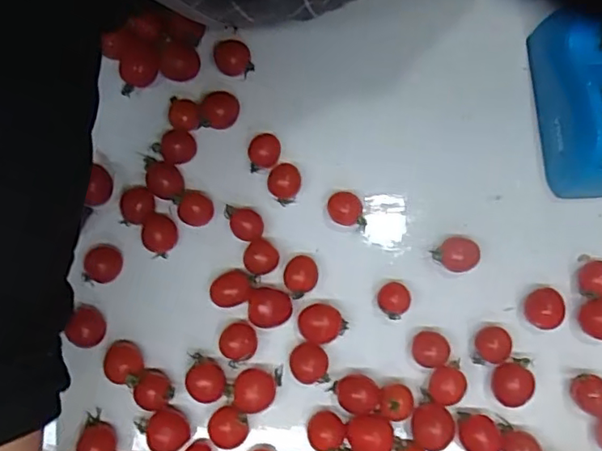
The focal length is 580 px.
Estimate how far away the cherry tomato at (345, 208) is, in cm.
45.4
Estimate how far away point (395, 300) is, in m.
0.432
